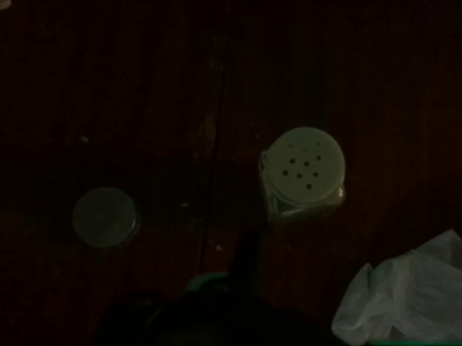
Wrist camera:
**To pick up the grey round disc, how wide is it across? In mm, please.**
44 mm

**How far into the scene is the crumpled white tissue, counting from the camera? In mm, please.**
312 mm

